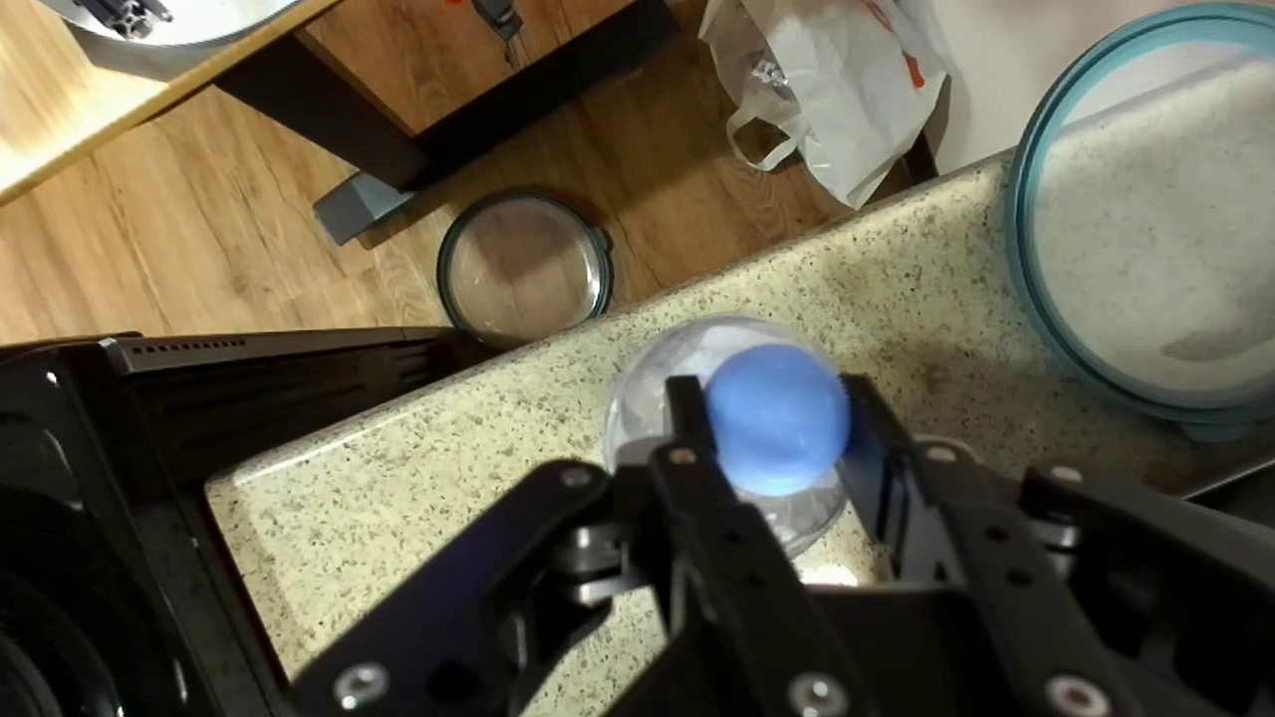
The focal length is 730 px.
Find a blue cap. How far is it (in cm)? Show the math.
Pixel: (777, 399)
Edges: (764, 345), (796, 491)
Size in the image = √((796 - 764)² + (491 - 345)²) = 149 px
True size ≈ 3.4 cm
Distance from the camera = focal length × true size / size in the image = 730 × 3.4 / 149 = 16.7 cm
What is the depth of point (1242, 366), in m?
0.468
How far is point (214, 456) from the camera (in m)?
0.473
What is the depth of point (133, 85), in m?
0.493
